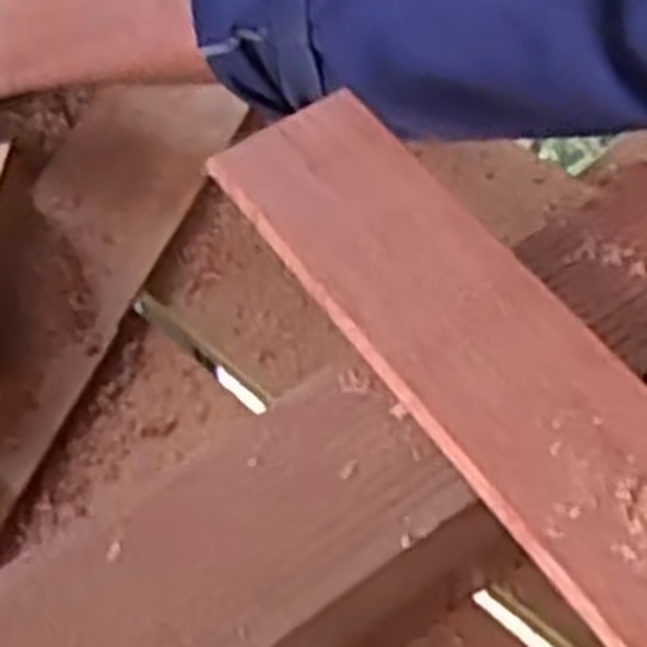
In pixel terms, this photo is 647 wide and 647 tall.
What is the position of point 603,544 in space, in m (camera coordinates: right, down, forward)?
(0.083, 0.065, 0.385)

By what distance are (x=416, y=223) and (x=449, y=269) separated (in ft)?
0.078

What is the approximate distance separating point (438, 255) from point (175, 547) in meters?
0.137

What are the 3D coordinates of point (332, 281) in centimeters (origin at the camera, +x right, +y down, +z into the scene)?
(0.3, -1.5, 44.1)

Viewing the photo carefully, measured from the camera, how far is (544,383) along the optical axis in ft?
1.358

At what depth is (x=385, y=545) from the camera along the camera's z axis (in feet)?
1.296

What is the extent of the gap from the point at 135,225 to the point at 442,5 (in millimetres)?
171

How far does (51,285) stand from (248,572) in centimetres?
20.5

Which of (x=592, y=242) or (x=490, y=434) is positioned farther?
(x=592, y=242)

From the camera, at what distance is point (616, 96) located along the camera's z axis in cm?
52.8

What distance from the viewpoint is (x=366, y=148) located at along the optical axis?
48.0cm

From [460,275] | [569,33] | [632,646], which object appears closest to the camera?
[632,646]

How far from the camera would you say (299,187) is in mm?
465

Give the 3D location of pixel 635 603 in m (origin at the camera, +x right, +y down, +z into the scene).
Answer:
(0.089, 0.080, 0.375)

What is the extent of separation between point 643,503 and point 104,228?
28.3 centimetres

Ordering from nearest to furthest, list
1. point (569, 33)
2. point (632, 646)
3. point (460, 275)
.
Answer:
point (632, 646), point (460, 275), point (569, 33)

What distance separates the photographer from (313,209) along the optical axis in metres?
0.459

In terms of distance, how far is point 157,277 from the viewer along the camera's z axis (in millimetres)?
560

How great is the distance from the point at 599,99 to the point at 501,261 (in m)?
0.127

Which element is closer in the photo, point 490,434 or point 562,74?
point 490,434

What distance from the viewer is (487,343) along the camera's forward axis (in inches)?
16.65

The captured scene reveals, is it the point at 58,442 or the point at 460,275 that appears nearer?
the point at 460,275

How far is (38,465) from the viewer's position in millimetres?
503
